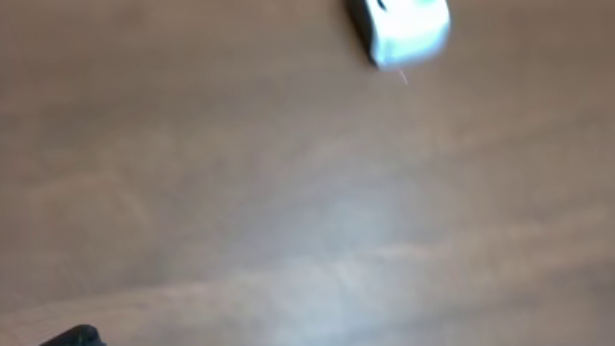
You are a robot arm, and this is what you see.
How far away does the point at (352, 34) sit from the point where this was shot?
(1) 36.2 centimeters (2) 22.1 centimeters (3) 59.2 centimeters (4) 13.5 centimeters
(3) 59.2 centimeters
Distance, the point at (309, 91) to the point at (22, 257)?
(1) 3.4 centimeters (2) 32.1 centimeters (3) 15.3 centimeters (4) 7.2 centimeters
(2) 32.1 centimeters
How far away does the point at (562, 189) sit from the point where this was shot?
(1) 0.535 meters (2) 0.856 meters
(1) 0.535 meters
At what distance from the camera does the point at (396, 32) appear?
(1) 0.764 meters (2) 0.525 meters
(2) 0.525 meters
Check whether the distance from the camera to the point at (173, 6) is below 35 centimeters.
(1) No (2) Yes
(1) No
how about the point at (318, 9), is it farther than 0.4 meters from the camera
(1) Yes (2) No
(1) Yes
